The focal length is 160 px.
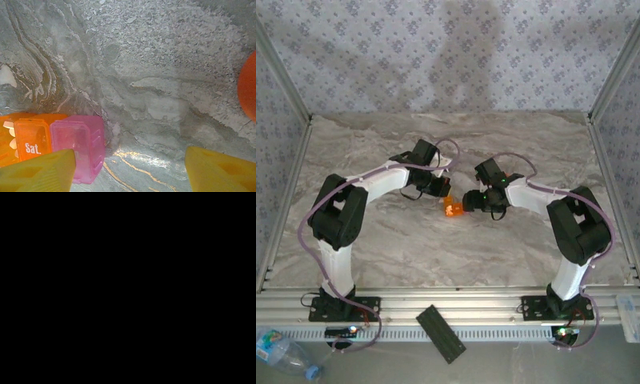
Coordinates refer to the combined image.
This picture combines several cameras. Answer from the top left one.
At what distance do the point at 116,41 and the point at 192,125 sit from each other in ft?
0.23

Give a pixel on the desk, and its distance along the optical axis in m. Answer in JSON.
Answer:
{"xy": [160, 60], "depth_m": 0.094}

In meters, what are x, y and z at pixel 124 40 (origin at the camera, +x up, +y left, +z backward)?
(0.035, 0.002, -0.098)

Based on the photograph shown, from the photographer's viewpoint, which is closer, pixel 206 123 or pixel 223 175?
pixel 223 175

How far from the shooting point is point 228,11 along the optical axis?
0.266 ft

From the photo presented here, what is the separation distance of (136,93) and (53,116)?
0.06m

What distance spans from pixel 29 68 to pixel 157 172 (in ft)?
0.41

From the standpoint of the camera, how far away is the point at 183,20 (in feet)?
0.29

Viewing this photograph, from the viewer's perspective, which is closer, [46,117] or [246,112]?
[246,112]

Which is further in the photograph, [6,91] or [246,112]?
[6,91]

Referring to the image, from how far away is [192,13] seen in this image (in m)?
0.09

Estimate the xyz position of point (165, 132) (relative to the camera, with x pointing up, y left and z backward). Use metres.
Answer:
(-0.023, -0.024, -0.100)

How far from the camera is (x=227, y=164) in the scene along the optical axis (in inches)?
2.78

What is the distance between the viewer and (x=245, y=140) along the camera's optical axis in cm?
8.8

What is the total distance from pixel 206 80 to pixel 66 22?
0.10 meters

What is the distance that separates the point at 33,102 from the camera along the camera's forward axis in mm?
127

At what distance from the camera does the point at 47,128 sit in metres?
0.10

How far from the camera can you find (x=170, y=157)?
10.1cm
